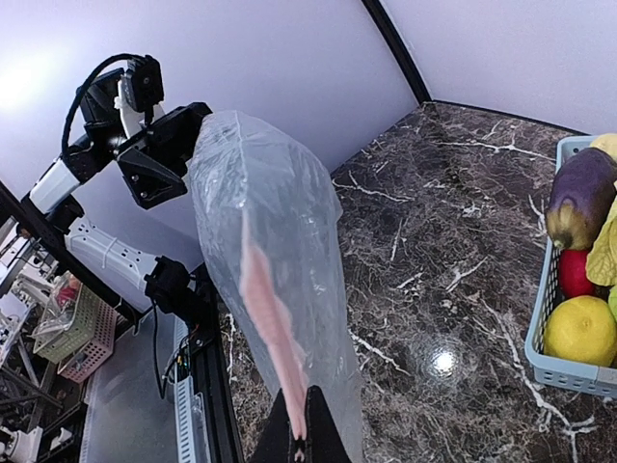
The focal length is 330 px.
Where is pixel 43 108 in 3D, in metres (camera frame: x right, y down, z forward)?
(-0.587, -0.284, 0.564)

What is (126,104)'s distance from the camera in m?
0.29

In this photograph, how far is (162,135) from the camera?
31.5 cm

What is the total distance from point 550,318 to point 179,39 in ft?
2.60

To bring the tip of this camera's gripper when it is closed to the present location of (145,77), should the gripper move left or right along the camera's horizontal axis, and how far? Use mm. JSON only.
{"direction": "left", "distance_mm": 148}

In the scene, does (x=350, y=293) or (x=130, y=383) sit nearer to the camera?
(x=350, y=293)

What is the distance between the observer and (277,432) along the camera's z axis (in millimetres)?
67

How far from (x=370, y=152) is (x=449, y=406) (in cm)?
59.5

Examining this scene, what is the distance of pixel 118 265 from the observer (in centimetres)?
55.8

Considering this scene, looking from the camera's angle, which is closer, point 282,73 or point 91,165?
point 91,165

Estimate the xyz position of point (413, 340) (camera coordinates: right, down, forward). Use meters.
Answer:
(0.135, 0.129, 0.363)

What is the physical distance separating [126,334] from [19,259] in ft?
1.45

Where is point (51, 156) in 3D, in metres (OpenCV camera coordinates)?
(-0.584, -0.177, 0.612)

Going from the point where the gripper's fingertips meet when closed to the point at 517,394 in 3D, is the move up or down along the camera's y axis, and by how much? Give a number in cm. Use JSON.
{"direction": "down", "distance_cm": 10.5}

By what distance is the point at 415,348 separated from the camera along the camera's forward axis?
0.35m

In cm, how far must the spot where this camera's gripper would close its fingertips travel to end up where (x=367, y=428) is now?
28.3

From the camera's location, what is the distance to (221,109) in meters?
0.70

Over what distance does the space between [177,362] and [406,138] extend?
2.247 ft

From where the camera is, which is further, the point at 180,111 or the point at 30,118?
the point at 30,118

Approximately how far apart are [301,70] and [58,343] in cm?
94.4

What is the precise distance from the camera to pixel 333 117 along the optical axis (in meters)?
0.78

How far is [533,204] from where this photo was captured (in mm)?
378

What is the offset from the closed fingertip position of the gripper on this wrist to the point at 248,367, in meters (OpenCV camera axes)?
(-0.081, 0.160, 0.392)

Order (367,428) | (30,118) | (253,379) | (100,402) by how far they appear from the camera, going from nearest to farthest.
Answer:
(367,428) → (253,379) → (30,118) → (100,402)

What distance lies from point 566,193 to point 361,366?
29.9 cm

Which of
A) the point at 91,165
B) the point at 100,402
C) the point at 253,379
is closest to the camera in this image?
the point at 91,165

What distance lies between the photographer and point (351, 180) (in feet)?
2.34
